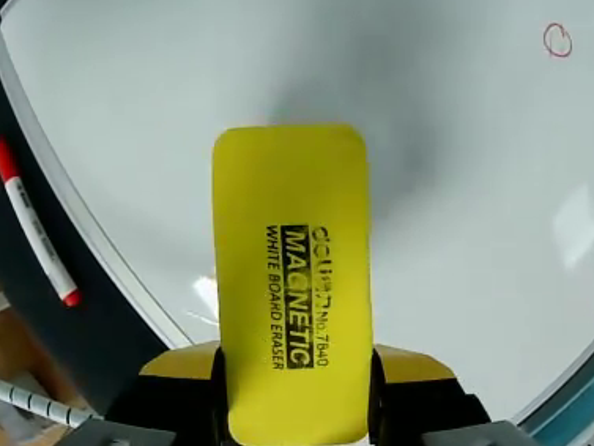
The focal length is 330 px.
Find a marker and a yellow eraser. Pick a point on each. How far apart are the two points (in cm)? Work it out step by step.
Marker: at (63, 284), depth ≈ 18.9 cm
Yellow eraser: at (292, 205), depth ≈ 8.9 cm
Gap across the image ≈ 17.5 cm
Depth gap = 18.9 − 8.9 = 10.0 cm
Distance = √(gap across the image² + depth gap²) = √(17.5² + 10.0²) = 20.2 cm
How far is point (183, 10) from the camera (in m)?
0.173
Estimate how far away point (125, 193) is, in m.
0.187
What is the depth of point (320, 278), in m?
0.087
